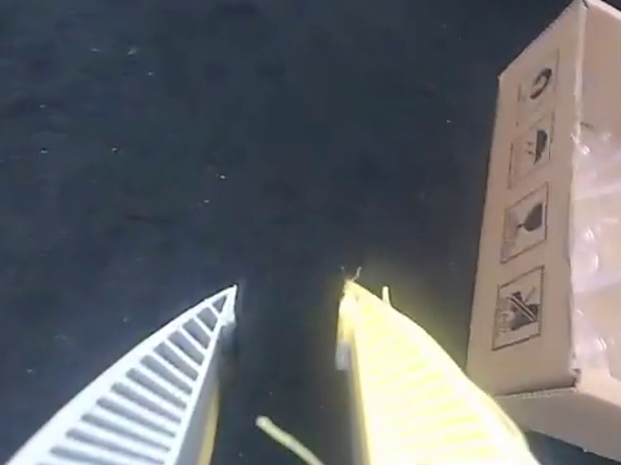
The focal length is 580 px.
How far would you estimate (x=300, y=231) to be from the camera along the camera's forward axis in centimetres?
19.9

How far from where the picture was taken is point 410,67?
0.805ft

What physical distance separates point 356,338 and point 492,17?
0.219m

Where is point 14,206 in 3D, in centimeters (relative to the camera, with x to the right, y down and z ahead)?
(-8.5, -0.7, 16.9)

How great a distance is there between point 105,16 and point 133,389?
0.153 m

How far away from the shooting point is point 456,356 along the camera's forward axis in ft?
0.661

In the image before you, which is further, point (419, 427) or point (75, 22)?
point (75, 22)

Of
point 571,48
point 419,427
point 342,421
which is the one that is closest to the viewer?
point 419,427

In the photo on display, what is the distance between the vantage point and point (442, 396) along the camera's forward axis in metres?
0.095

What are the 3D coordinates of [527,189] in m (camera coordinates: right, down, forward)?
(0.076, -0.015, 0.205)

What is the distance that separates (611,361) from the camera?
0.222 m

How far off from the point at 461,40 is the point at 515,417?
0.164 metres

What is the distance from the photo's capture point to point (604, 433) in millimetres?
176

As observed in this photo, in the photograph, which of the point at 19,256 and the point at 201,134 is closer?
the point at 19,256

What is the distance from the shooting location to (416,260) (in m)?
0.211

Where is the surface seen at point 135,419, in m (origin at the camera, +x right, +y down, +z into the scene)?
(-0.027, 0.029, 0.091)

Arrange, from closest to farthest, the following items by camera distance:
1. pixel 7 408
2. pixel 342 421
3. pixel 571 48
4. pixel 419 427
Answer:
1. pixel 419 427
2. pixel 7 408
3. pixel 342 421
4. pixel 571 48

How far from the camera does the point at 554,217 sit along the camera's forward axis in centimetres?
18.5

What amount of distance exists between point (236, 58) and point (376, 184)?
70 millimetres

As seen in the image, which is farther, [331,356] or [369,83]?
[369,83]

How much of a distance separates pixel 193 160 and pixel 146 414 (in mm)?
115

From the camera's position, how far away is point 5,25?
0.619ft

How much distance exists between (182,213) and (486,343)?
0.108 m
